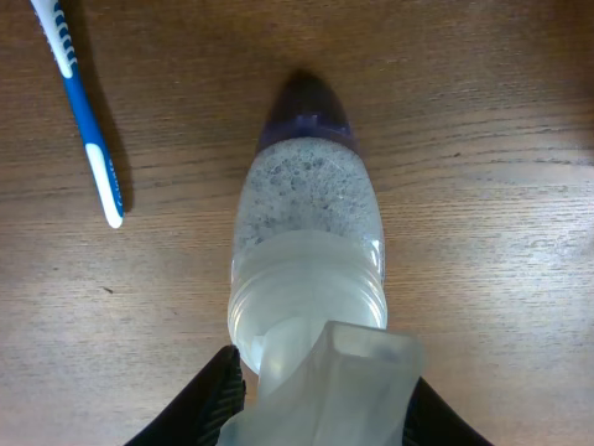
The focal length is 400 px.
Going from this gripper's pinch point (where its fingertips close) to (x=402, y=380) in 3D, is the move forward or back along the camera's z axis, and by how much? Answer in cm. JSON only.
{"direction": "back", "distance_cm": 2.2}

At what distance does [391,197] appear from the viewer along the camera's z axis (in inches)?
8.68

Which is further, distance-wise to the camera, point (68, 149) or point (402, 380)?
point (68, 149)

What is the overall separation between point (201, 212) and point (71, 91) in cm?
8.5

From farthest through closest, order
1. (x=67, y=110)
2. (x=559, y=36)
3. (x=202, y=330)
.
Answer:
(x=202, y=330)
(x=67, y=110)
(x=559, y=36)

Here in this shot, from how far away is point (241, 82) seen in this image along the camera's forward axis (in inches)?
7.64

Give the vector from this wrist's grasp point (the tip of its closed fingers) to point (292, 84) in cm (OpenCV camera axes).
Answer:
(-0.5, -10.0, 9.8)

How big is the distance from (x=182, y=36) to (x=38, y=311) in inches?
8.00

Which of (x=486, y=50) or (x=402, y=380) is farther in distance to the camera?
(x=486, y=50)

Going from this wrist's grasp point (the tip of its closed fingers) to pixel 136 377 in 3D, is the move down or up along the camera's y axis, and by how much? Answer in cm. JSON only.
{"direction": "down", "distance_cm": 7.9}

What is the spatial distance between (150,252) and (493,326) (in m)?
0.226

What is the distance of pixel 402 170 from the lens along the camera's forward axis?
0.698 ft

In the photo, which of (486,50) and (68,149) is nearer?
(486,50)

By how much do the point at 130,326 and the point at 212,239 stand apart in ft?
0.304

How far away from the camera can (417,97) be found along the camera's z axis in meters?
0.194

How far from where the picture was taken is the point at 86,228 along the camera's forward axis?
236mm

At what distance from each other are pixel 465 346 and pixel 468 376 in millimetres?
31

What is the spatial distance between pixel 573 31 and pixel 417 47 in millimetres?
71

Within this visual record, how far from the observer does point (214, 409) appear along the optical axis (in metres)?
0.070

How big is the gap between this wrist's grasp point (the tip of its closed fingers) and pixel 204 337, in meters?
0.197

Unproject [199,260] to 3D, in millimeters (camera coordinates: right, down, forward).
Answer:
(-58, 23, 244)

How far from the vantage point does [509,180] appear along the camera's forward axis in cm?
21.3

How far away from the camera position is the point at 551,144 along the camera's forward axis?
203 millimetres

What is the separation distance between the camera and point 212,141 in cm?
20.8

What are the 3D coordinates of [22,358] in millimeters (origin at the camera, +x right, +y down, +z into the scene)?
(-196, 97, 291)

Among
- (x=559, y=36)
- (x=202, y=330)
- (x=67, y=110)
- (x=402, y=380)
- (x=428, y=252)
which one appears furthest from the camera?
(x=202, y=330)

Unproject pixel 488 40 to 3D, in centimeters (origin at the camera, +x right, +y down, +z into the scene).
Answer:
(8.8, -8.4, 18.1)
